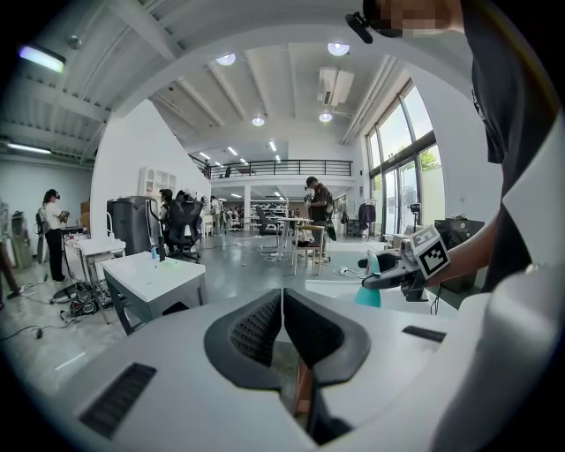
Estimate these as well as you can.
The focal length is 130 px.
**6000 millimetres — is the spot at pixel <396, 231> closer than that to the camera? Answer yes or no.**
yes

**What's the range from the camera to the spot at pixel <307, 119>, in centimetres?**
approximately 590.0 centimetres

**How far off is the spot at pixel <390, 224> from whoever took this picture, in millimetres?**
approximately 3840 millimetres

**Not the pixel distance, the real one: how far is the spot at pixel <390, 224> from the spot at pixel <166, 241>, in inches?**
approximately 237.3 inches

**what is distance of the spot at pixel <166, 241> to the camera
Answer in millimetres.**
approximately 1844 millimetres

